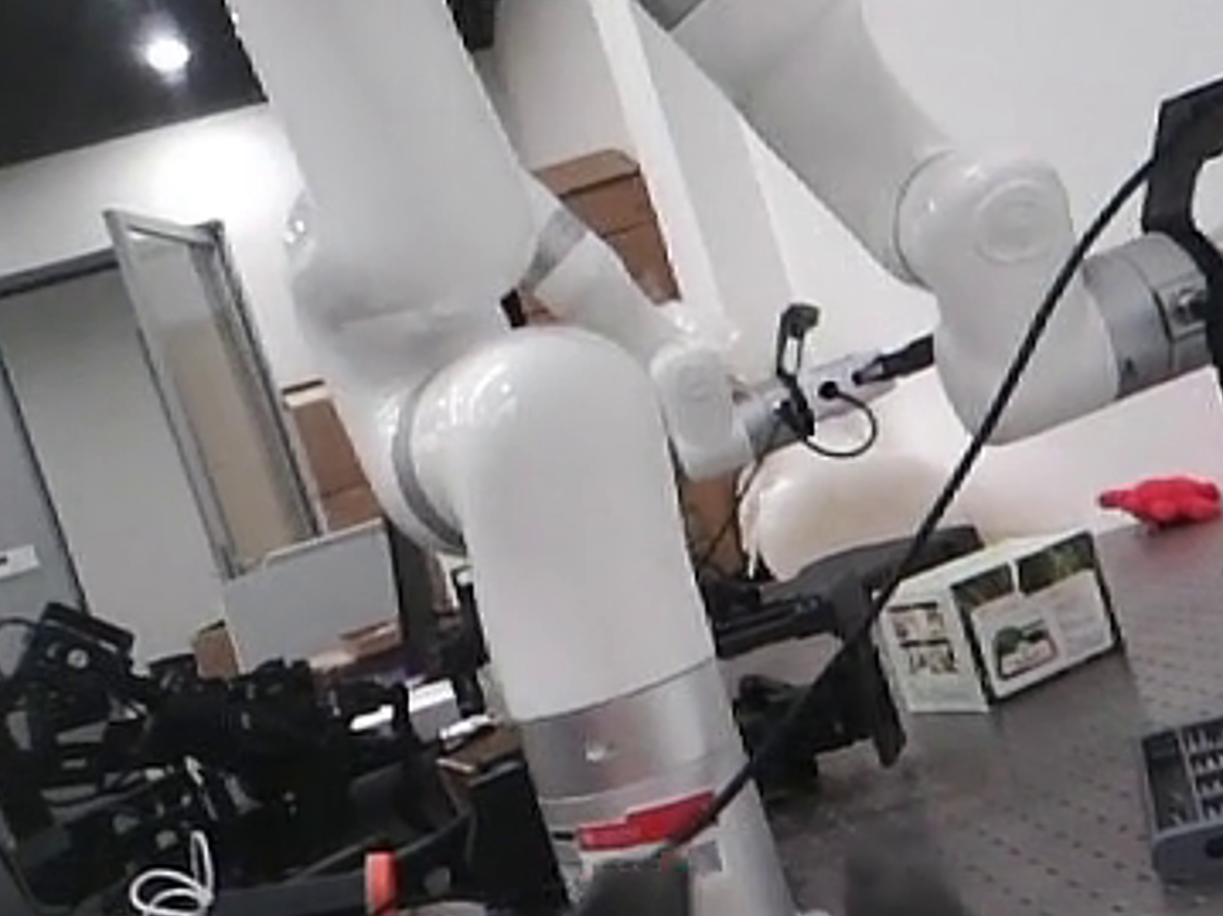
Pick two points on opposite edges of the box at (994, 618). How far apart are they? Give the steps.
Actual size ≈ 9.1 cm
Endpoints: (971, 557), (1021, 691)
Apparent size = √((1021 - 971)² + (691 - 557)²) = 143 px
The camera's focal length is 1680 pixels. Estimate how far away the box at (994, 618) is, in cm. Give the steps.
Depth = focal length · actual size / apparent size = 1680 · 9.1 / 143 = 106.9 cm
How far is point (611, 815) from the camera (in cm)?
66.4
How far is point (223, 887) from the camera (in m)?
1.000
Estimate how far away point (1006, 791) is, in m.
0.910
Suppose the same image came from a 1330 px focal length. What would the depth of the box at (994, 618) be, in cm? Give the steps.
Depth = focal length · actual size / apparent size = 1330 · 9.1 / 143 = 84.6 cm
